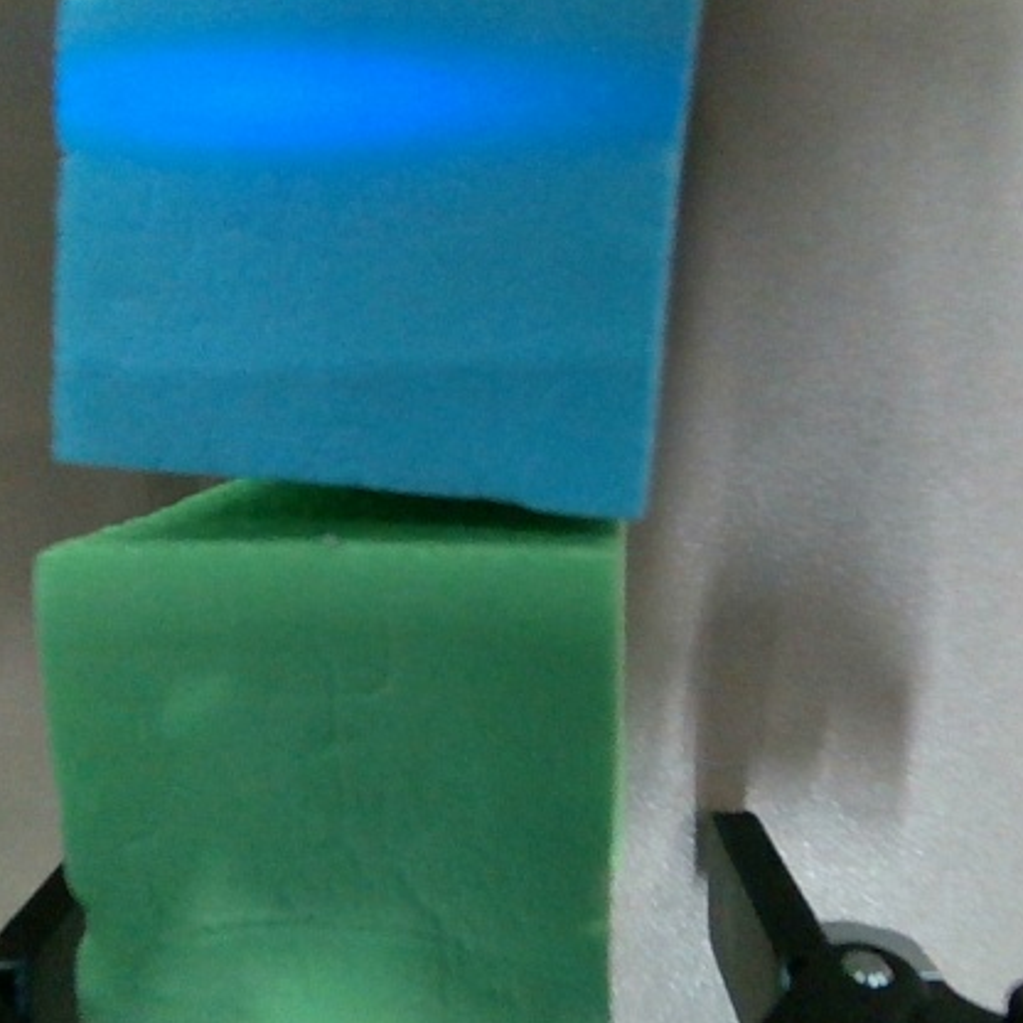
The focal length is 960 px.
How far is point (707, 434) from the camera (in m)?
0.146
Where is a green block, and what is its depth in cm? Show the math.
Position in the image: (330, 751)
Opposite edges: (55, 774), (618, 774)
Size in the image = 618 - 55 = 563 px
Physical size ≈ 5.8 cm
Depth = focal length · physical size / size in the image = 960 · 5.8 / 563 = 9.9 cm
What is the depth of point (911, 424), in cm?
14.2
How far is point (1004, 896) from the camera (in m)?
0.148
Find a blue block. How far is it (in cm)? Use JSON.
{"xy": [377, 183], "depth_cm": 8.9}
